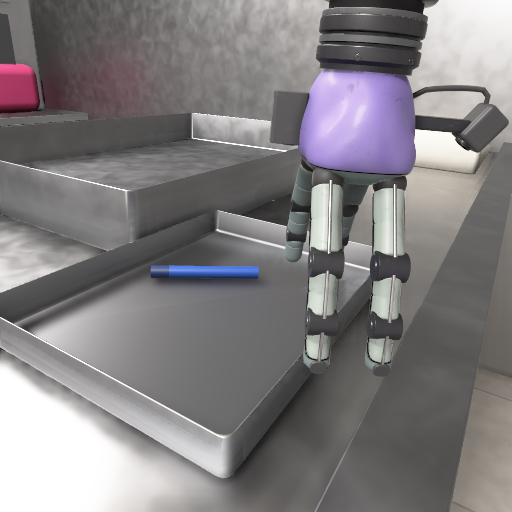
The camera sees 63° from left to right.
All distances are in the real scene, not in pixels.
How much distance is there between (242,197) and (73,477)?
0.511 meters

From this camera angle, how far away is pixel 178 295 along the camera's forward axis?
0.442 metres

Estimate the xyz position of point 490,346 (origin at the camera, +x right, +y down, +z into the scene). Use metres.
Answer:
(1.002, 0.387, 1.795)

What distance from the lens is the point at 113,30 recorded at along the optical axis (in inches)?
91.21

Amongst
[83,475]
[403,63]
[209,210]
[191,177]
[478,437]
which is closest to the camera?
[403,63]

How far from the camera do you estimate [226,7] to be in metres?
1.930

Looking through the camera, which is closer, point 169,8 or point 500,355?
point 500,355

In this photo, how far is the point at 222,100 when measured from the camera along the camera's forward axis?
2097 mm

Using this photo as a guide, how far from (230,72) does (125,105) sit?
76.4cm

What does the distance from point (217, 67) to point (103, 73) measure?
824 mm

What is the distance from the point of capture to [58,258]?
521mm

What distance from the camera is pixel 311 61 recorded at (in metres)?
1.807

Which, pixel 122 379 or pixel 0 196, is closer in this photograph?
pixel 122 379

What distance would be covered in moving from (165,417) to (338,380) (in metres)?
0.144

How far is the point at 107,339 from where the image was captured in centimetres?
36.5

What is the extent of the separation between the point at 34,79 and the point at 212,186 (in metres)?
2.354

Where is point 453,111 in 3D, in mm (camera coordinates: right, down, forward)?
(747, -546, 1589)

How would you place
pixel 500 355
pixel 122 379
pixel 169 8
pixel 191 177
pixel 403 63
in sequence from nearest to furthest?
pixel 403 63, pixel 122 379, pixel 191 177, pixel 500 355, pixel 169 8

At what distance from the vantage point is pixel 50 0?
249.2cm

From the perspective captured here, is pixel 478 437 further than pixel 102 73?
No

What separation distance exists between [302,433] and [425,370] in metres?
0.096

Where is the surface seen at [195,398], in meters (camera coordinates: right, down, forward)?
(-0.044, 0.103, 0.304)

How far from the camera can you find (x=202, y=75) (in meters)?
2.112
